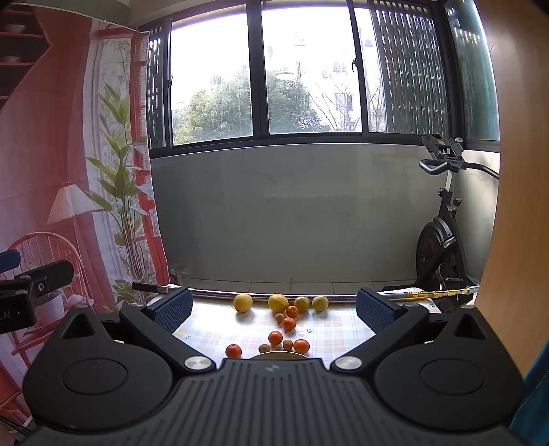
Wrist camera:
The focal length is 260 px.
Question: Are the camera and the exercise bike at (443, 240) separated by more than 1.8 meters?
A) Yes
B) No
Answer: B

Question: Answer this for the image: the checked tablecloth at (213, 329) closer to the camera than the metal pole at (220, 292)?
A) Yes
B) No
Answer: A

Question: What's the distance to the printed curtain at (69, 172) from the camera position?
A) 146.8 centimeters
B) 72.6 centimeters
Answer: B

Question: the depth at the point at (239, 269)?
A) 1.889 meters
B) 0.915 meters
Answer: A

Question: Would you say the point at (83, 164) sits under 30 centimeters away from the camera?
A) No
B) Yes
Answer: A

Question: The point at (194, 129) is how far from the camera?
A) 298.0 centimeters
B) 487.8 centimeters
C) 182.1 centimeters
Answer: C

